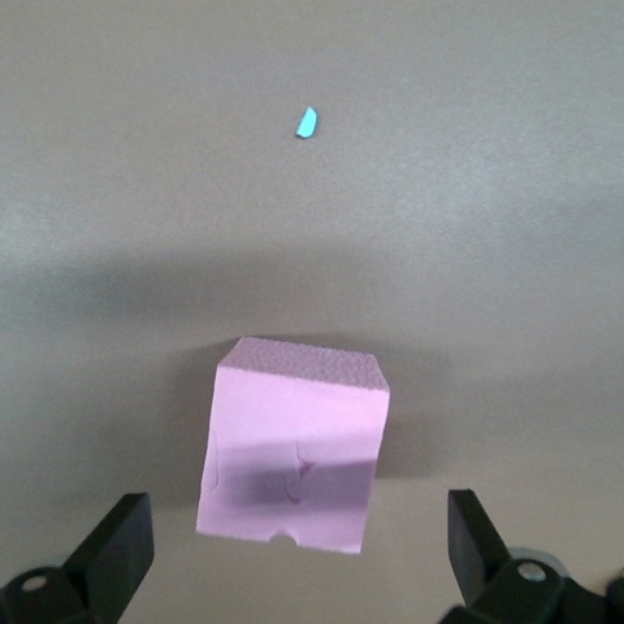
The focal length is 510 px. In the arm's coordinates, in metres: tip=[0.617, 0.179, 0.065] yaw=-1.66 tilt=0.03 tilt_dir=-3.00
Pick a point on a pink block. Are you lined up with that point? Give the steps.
Pink block: pixel (298, 415)
Spot straight below the gripper: (303, 475)
Error right in the image ≈ -0.002 m
Error up in the image ≈ 0.023 m
Image right, in the arm's axes = (cos(yaw), sin(yaw)) = (cos(-1.66), sin(-1.66)) = (-0.089, -0.996)
Image up, in the arm's axes = (-sin(yaw), cos(yaw)) = (0.996, -0.089)
Move = error right × image right + error up × image up = -0.002 × (-0.089, -0.996) + 0.023 × (0.996, -0.089) = (0.023, 0.000) m
New position = tip + move = (0.617, 0.179) + (0.023, 0.000) = (0.640, 0.179) m
Length of the move = √(0.023² + 0.000²) = 0.023 m
Lined up (within 0.02 m)? 0.023 ≥ 0.02, so no
